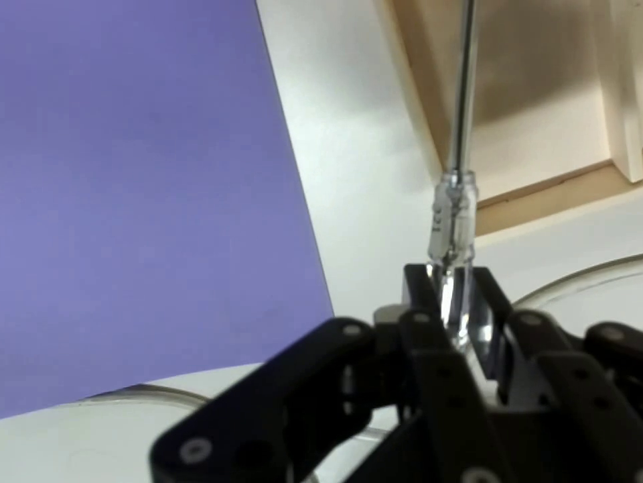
### How far away does the metal shaft @ (463, 101) sit from the point where this was shot, in centimetres?
16.2 cm

### Which is closer to where the photo was taken from, pixel (130, 440) or pixel (100, 175)?
pixel (100, 175)

### How far into the scene is pixel (67, 121), counting from the camera, in centimetres?
24.8 cm

### Estimate the camera's range to pixel (526, 217). In centimetres, please.
23.9 cm

